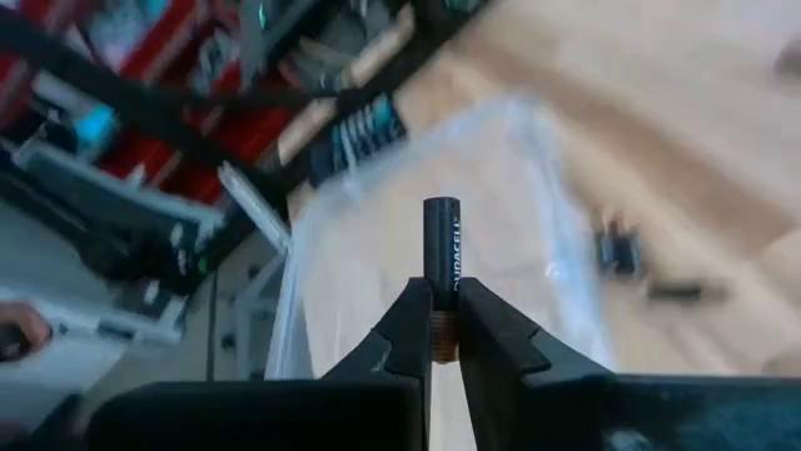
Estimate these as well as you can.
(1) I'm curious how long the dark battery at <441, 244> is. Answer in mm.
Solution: ~28 millimetres
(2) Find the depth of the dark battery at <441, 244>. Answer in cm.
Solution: ~10.0 centimetres
